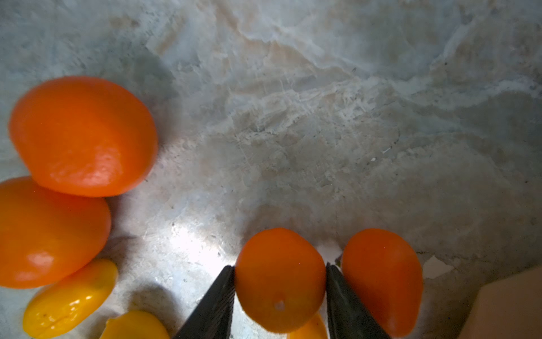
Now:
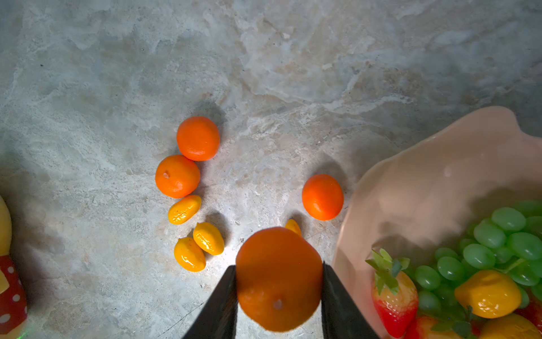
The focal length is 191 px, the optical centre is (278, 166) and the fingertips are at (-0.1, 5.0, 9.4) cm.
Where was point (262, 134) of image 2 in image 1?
[258, 133]
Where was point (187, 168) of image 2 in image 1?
[61, 216]
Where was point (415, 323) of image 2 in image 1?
out of view
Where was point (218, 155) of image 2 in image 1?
[158, 173]
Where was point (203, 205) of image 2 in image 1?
[124, 275]
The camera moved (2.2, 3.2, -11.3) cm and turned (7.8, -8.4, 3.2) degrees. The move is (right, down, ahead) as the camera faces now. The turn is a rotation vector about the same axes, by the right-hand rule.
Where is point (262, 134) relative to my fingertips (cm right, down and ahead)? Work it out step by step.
Match in image 1: (258, 133)
Lens distortion: small
Corrected for the turn = (258, 133) rotated by (-7.8, 8.4, -3.2) degrees = (285, 160)
Parallax in y = 160 - 134 = 26 px
Pixels from centre = 160 - 166 = -6 px
Depth = (focal length * move down - pixels from centre * move ahead) / parallax = (191 * 3.2 - (-6) * (-11.3)) / 26 = (611.2 - 67.8) / 26 = 543.4 / 26 = 20.9 cm
Right of the camera = (x - centre x) * depth / focal length = (262 - 278) * 20.9 / 191 = -1.8 cm
Down from the camera = (y - centre y) * depth / focal length = (134 - 166) * 20.9 / 191 = -3.5 cm
From the fingertips = (right, down, depth) - fingertips = (-1.8, -3.5, 20.9) - (-0.1, 5.0, 9.4) = (-1.7, -8.5, 11.5) cm
If I closed now, would that point be between the fingertips? no
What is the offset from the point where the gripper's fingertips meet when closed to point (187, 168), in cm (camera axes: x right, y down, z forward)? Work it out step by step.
Match in image 1: (61, 216)
Lens distortion: small
Corrected for the turn = (61, 216) rotated by (-7.8, 8.4, -3.2) degrees = (112, 246)
Parallax in y = 246 - 168 = 78 px
Pixels from centre = 246 - 166 = 80 px
Depth = (focal length * move down - pixels from centre * move ahead) / parallax = (191 * 3.2 - 80 * (-11.3)) / 78 = (611.2 - (-904)) / 78 = 1515.2 / 78 = 19.4 cm
Right of the camera = (x - centre x) * depth / focal length = (187 - 278) * 19.4 / 191 = -9.2 cm
Down from the camera = (y - centre y) * depth / focal length = (168 - 166) * 19.4 / 191 = 0.2 cm
From the fingertips = (right, down, depth) - fingertips = (-9.2, 0.2, 19.4) - (-0.1, 5.0, 9.4) = (-9.1, -4.8, 10.0) cm
If I closed now, would that point be between the fingertips? no
